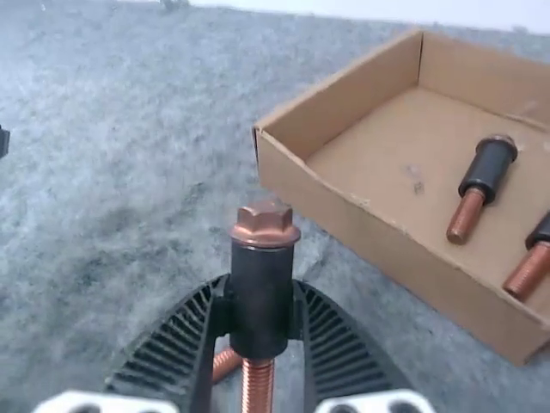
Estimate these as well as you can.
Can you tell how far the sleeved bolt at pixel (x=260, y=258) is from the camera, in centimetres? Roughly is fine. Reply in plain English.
The sleeved bolt at pixel (x=260, y=258) is at a depth of 10 centimetres.
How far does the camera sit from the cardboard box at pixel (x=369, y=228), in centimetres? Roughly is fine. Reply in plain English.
The distance from the camera to the cardboard box at pixel (x=369, y=228) is 16 centimetres.
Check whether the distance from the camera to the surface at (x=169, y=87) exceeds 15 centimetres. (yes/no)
yes
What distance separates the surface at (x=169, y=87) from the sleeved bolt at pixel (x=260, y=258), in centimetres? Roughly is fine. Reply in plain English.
The actual distance between the surface at (x=169, y=87) and the sleeved bolt at pixel (x=260, y=258) is close to 27 centimetres.
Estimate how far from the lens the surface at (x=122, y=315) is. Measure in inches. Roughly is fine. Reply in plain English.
The range from the camera to the surface at (x=122, y=315) is 7 inches.
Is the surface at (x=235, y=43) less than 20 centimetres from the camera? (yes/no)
no
